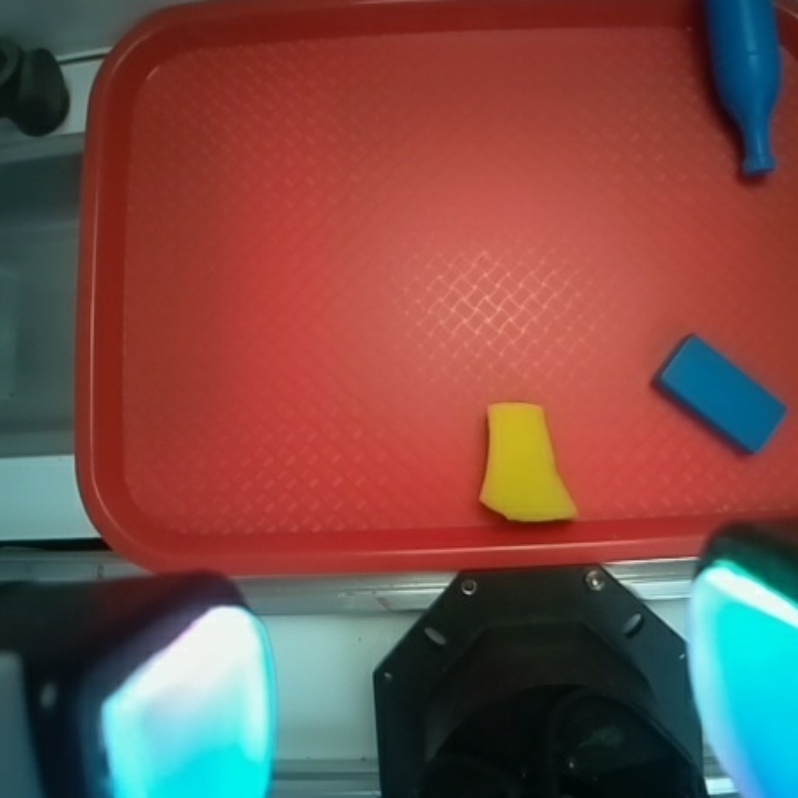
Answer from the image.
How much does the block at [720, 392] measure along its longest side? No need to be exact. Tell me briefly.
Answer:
close to 68 mm
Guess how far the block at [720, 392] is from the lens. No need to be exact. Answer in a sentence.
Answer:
Its depth is about 302 mm.
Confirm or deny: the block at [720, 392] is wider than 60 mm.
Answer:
no
